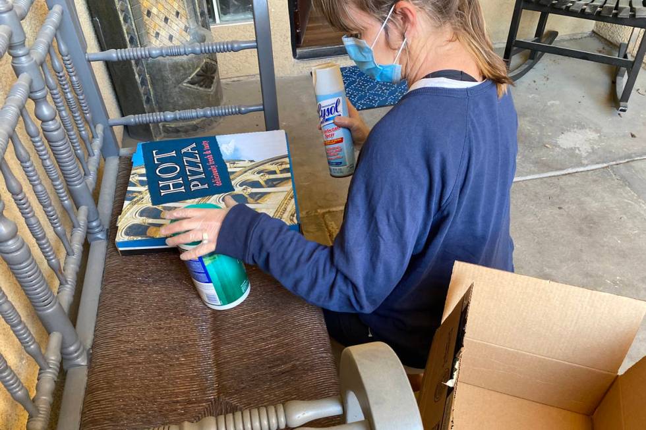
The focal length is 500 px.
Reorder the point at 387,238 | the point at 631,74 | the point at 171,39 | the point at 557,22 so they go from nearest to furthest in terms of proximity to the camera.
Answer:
the point at 387,238 → the point at 171,39 → the point at 631,74 → the point at 557,22

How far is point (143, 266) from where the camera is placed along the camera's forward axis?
1018 mm

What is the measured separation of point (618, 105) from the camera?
2.58 m

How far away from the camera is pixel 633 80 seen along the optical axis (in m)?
2.42

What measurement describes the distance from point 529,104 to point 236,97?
61.8 inches

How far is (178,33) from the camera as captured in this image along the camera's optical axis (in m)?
2.04

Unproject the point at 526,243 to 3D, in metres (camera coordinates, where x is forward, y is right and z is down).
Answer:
(1.85, 0.75, 0.11)

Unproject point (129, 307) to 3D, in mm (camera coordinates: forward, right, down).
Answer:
(941, -365, 174)

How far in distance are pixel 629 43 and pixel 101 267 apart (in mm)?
3338

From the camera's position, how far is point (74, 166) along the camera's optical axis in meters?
1.01

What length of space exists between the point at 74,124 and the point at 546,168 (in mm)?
1869

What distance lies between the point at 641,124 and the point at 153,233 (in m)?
2.47

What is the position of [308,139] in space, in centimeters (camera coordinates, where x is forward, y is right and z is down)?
(240, -7, -36)

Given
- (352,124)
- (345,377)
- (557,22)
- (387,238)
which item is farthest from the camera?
(557,22)

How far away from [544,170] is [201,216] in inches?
70.9

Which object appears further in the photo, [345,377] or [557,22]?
[557,22]

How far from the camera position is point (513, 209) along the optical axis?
2000 mm

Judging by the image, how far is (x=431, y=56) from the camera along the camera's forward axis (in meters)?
0.84

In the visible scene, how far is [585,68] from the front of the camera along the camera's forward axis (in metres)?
2.94

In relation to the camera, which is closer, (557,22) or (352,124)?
(352,124)

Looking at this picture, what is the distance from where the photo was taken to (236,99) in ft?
8.93

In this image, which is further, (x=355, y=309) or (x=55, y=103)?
(x=55, y=103)

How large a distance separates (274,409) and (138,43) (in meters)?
1.74
